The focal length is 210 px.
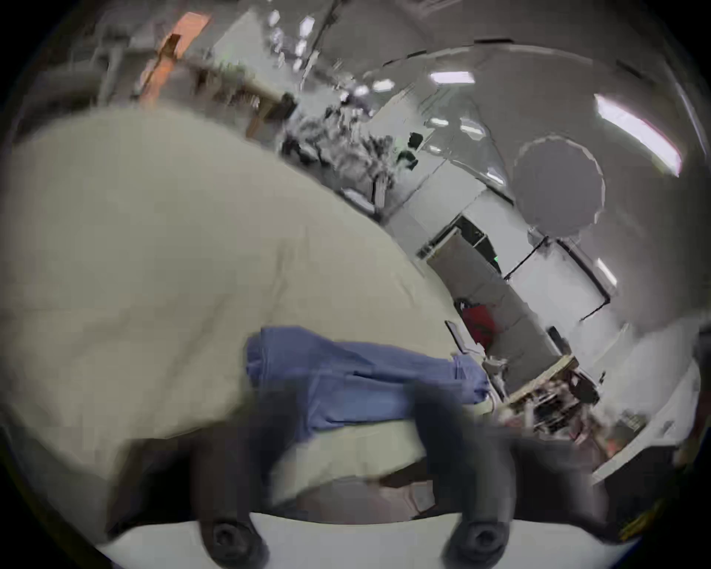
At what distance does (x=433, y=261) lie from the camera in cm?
147.8

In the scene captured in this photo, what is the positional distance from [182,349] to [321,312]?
0.201 m

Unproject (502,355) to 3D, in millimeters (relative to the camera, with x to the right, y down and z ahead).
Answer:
(786, 376, 908)

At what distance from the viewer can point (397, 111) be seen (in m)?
4.410

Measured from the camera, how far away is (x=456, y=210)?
107.69 inches

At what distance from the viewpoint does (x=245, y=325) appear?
0.657 ft

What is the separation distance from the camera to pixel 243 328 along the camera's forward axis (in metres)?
0.197

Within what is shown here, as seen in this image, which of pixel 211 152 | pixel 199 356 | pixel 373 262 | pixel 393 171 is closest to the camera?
pixel 199 356

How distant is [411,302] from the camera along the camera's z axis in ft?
2.244

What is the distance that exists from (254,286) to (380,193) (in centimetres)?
276.1

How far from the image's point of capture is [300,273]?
33.9cm

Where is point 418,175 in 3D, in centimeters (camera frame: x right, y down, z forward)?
(113.9, -199.6, 337.5)

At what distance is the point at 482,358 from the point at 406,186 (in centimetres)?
343.7

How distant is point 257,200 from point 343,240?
0.900 feet

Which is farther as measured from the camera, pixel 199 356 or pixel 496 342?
pixel 496 342

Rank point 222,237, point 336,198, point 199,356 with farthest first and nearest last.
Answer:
1. point 336,198
2. point 222,237
3. point 199,356

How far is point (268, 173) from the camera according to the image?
1.779 ft

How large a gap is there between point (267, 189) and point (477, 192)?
10.100 ft

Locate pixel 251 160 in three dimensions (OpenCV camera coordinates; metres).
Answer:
(-0.317, -0.377, 0.516)

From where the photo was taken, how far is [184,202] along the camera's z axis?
23.1 centimetres

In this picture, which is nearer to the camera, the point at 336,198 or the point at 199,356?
the point at 199,356

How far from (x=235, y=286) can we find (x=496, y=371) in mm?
1026

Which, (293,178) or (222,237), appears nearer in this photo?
(222,237)
